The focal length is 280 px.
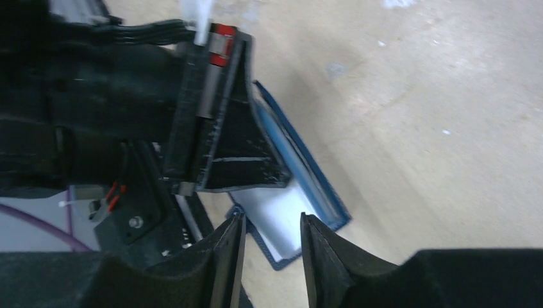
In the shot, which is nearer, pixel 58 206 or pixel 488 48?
pixel 488 48

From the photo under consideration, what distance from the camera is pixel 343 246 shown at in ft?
0.302

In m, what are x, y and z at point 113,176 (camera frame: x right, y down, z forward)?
(-0.178, 0.025, 0.315)

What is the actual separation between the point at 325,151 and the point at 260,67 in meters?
0.105

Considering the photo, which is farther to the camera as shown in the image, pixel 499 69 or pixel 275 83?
pixel 275 83

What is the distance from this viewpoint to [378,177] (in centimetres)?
21.2

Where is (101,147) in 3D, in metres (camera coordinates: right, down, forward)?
(-0.183, -0.007, 0.301)

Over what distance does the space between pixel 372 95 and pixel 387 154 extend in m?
0.048

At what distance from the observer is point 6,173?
0.215 m

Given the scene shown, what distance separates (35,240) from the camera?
41.1cm

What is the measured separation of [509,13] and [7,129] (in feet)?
1.239

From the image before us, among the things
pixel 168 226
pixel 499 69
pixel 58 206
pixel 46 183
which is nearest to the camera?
pixel 499 69

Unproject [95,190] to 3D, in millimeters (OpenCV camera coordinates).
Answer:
(-217, 45, 345)

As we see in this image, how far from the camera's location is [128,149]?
32.6 centimetres

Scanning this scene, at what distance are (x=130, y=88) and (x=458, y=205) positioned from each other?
0.710 feet

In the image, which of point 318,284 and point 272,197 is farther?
point 272,197

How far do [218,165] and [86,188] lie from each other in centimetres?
26.9

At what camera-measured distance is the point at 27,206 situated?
414 millimetres

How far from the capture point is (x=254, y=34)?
0.274 meters

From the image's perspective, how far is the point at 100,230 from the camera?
0.345 metres

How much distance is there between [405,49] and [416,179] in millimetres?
99

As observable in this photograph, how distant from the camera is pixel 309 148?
0.787 ft

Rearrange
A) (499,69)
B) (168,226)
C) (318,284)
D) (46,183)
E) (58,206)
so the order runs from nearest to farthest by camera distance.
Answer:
1. (318,284)
2. (499,69)
3. (46,183)
4. (168,226)
5. (58,206)
